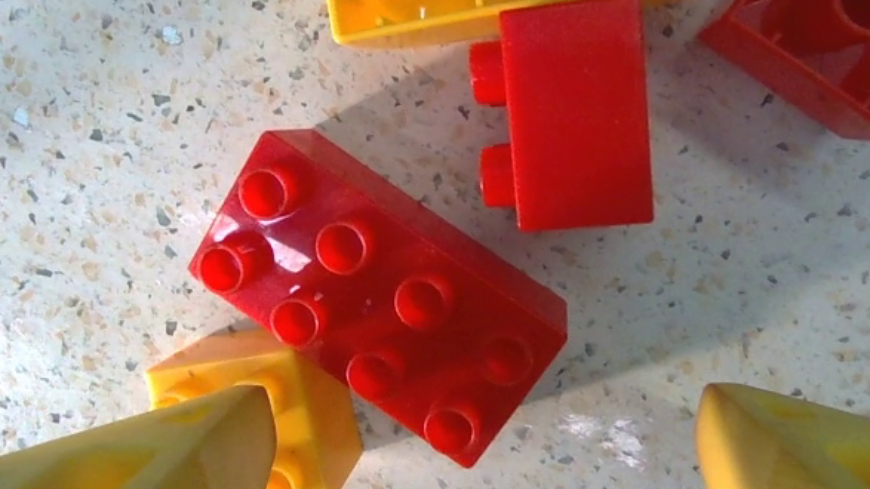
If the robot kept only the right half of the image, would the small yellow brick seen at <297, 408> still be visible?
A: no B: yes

A

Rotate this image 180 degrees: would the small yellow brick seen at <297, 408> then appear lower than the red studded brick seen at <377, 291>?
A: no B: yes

A

